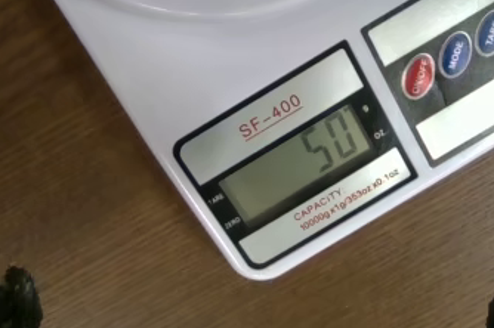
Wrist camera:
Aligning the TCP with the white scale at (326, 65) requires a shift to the right.
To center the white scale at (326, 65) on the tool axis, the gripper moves 2 cm to the right and 2 cm up.
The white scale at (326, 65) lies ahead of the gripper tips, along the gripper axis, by 8 cm.
